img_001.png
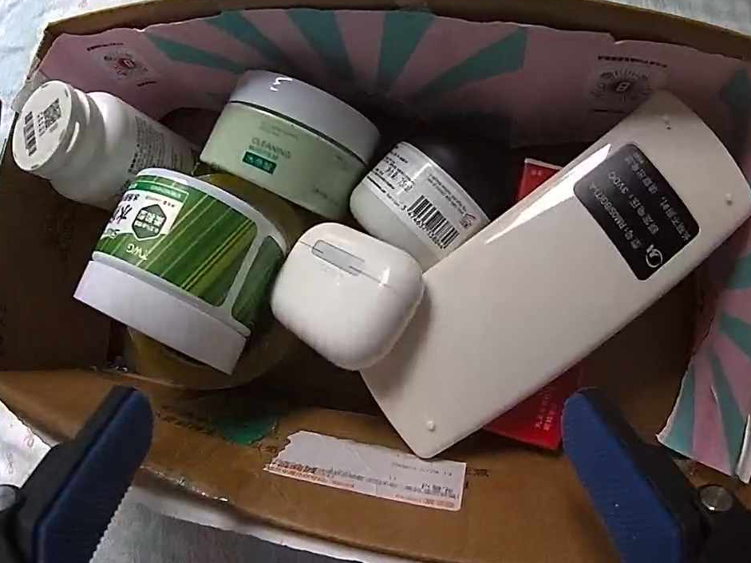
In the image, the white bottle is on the left.
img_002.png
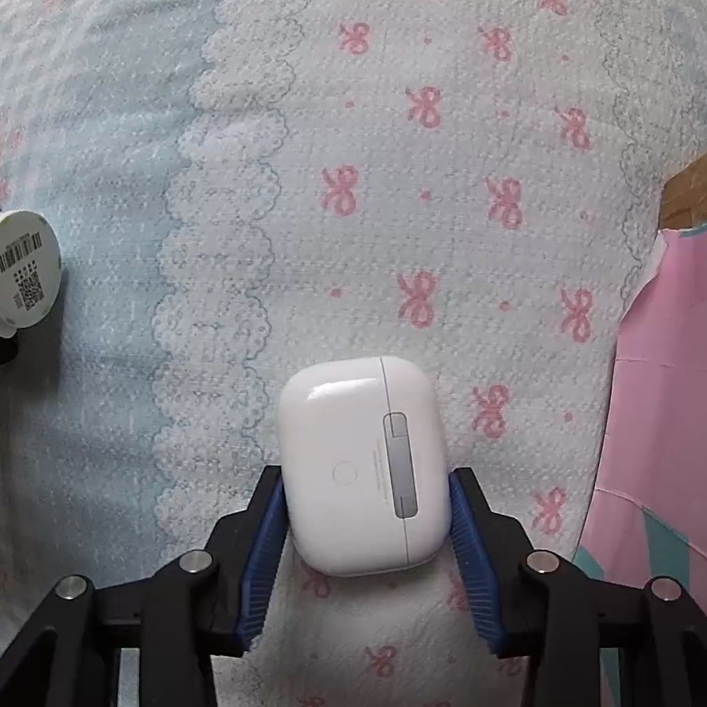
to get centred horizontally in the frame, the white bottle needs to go right.
